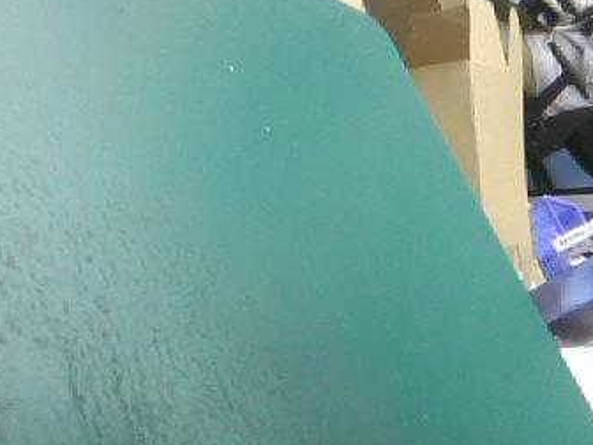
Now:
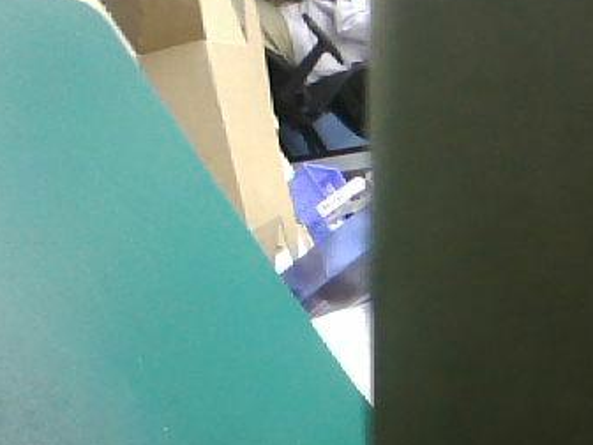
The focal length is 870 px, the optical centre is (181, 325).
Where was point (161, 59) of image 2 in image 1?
[422, 74]
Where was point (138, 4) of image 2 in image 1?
[404, 20]
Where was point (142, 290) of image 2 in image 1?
[407, 288]
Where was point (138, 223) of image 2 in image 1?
[407, 225]
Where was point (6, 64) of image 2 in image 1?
[303, 66]
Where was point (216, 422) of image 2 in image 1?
[468, 423]
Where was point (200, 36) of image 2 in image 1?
[464, 56]
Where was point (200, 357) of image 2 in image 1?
[456, 359]
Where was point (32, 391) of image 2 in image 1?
[316, 358]
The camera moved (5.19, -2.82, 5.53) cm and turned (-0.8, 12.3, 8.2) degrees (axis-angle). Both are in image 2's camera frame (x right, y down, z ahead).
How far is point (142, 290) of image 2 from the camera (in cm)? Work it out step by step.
Match in image 1: (407, 288)
Lens distortion: small
Corrected for the turn = (407, 288) rotated by (0.8, -12.3, -8.2) degrees = (208, 259)
Disparity in x = 208 - 142 = 66 px
Pixels from centre = 208 - 181 = 27 px
Depth = (focal length · move right - pixels from centre · move ahead) / disparity = (870 · 5.19 - 27 · 5.53) / 66 = (4515.3 - 149.31) / 66 = 4365.99 / 66 = 66.2 cm
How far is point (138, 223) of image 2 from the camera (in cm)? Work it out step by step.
Match in image 1: (407, 225)
Lens distortion: small
Corrected for the turn = (407, 225) rotated by (0.8, -12.3, -8.2) degrees = (199, 199)
Disparity in x = 199 - 138 = 61 px
Pixels from centre = 199 - 181 = 18 px
Depth = (focal length · move right - pixels from centre · move ahead) / disparity = (870 · 5.19 - 18 · 5.53) / 61 = (4515.3 - 99.54) / 61 = 4415.76 / 61 = 72.4 cm
